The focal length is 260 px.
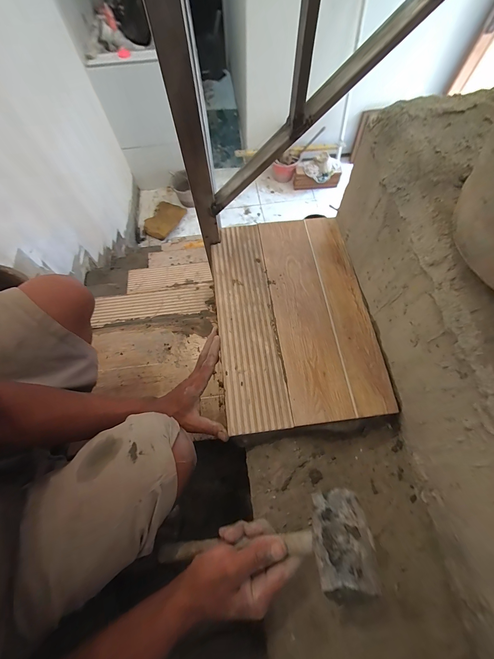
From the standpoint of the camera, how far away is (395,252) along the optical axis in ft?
1.192

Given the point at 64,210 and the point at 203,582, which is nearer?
the point at 203,582

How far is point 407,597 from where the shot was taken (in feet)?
1.143

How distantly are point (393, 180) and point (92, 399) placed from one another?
537 mm

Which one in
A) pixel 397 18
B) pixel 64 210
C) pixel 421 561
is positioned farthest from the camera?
pixel 64 210

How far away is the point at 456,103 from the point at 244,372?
0.477 metres

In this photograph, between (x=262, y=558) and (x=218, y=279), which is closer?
(x=262, y=558)

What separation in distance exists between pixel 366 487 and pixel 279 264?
39.7cm

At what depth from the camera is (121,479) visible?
0.300 metres

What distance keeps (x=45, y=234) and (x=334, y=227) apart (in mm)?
1574

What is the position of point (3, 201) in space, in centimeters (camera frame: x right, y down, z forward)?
(-116.5, -61.3, 124.4)

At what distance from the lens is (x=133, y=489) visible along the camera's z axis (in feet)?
0.977

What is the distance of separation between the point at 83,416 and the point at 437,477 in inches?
19.96

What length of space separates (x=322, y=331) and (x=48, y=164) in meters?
1.696

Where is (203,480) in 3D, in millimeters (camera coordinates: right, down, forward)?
(-104, 359, 616)

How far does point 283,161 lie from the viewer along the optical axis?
90.97 inches

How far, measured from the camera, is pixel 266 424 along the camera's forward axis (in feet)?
1.292

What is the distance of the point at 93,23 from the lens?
5.678 ft

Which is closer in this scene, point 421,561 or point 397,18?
point 397,18

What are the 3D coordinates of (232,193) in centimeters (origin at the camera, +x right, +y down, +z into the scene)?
(-2.4, -22.2, 42.4)

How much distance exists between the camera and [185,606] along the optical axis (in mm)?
278

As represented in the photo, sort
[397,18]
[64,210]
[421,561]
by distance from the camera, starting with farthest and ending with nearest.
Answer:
[64,210] > [421,561] > [397,18]

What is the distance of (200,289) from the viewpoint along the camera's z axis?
2.512 ft
